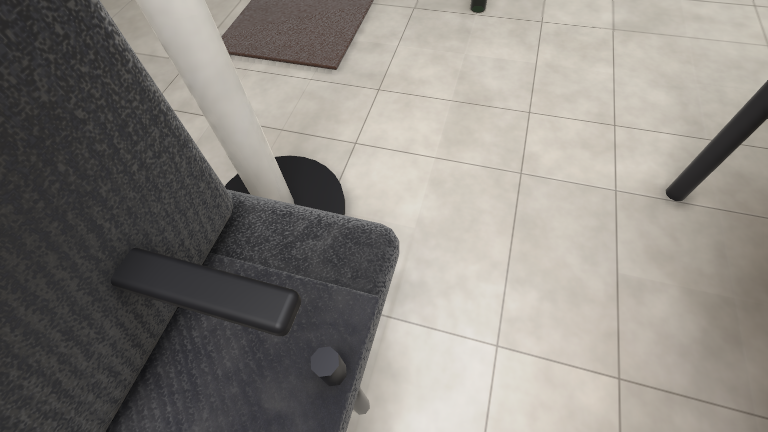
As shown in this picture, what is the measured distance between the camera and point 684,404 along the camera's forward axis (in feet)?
3.116

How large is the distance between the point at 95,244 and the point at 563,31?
192.6 centimetres

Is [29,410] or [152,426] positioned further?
[152,426]

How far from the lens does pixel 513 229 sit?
4.040ft

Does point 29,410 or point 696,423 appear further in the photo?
point 696,423

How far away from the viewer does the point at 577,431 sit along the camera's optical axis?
0.933m

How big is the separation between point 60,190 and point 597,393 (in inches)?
44.36

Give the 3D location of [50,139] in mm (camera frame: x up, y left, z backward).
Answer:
(68, 298, -352)

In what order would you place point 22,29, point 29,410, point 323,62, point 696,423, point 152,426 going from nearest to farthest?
1. point 22,29
2. point 29,410
3. point 152,426
4. point 696,423
5. point 323,62

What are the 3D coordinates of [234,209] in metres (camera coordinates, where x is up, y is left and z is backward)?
(0.011, 0.262, -0.689)

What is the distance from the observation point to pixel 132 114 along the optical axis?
1.405ft

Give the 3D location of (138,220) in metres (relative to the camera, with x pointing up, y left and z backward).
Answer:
(-0.005, 0.291, -0.466)

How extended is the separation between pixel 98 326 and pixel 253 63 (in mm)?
1559

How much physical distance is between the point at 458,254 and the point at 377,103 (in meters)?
0.724

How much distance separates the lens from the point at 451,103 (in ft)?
5.073

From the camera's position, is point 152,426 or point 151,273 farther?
point 152,426

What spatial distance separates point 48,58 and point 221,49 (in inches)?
19.82

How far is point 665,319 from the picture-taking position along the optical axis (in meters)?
1.059

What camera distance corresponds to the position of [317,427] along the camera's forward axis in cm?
49.3

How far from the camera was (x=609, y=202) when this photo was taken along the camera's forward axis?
126.4 centimetres

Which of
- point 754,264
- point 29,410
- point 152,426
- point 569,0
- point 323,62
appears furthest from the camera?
point 569,0

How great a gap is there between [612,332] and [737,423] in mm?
309

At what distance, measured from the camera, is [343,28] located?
5.988ft
